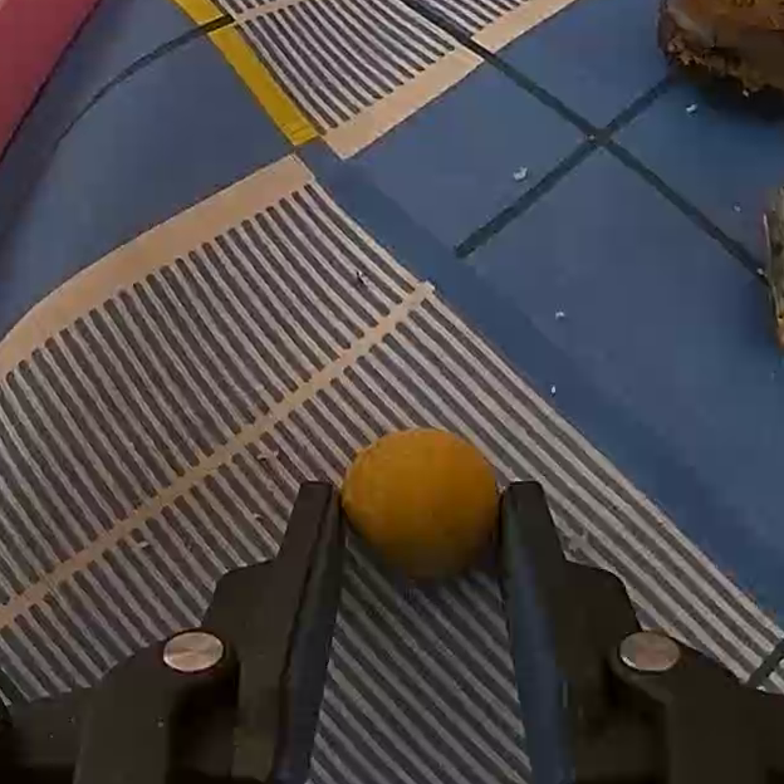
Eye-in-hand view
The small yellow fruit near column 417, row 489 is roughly 22 mm across.
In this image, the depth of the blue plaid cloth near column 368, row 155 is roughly 163 mm.
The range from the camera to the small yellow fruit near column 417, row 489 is 112 mm.
